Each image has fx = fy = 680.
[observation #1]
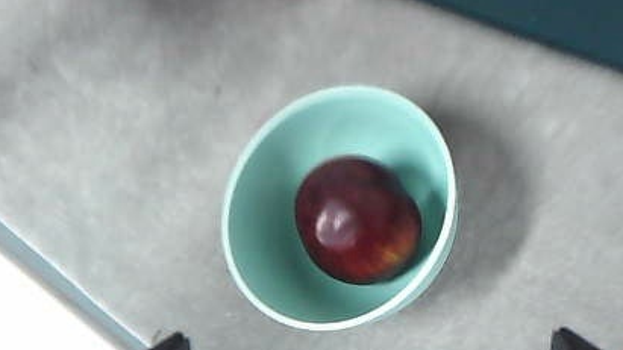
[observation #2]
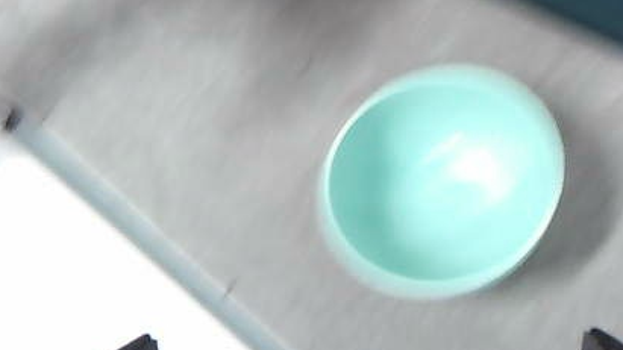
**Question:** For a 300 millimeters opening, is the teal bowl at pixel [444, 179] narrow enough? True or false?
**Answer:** True

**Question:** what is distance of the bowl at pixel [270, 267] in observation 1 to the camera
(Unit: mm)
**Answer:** 351 millimeters

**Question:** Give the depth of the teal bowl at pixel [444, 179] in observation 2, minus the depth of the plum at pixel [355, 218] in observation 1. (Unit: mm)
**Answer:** 80 millimeters

